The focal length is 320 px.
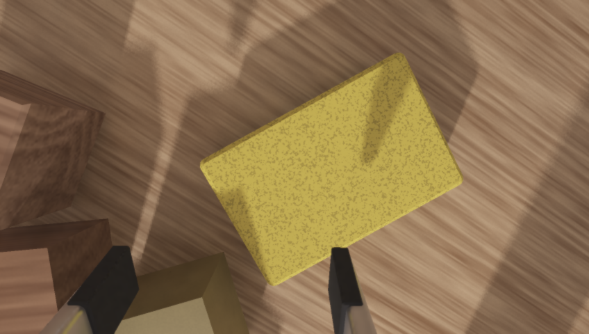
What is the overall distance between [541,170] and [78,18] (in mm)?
251

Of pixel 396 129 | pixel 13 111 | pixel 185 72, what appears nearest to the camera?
pixel 13 111

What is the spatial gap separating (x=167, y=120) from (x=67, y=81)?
0.051 meters

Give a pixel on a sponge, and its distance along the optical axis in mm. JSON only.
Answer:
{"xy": [333, 170], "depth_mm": 139}

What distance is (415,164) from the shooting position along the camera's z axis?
5.54 inches

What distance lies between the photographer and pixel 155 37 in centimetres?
15.7

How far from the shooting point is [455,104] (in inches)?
6.60

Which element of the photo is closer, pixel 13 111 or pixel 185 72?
pixel 13 111

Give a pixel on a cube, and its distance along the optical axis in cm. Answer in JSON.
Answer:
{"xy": [186, 300], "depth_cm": 12.2}

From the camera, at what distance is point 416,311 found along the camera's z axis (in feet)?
0.584

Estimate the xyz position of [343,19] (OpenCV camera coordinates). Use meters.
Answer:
(0.025, -0.075, 0.161)

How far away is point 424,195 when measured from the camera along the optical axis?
14.2 cm

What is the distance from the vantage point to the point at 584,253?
7.06 inches

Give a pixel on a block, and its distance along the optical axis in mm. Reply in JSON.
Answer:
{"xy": [46, 269], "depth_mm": 122}

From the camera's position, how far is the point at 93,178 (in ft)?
0.533

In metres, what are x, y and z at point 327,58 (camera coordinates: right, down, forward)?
(0.017, -0.055, 0.162)

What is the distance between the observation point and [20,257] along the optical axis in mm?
121

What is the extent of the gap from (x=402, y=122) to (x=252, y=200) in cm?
7.4

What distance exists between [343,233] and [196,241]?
7.9 centimetres
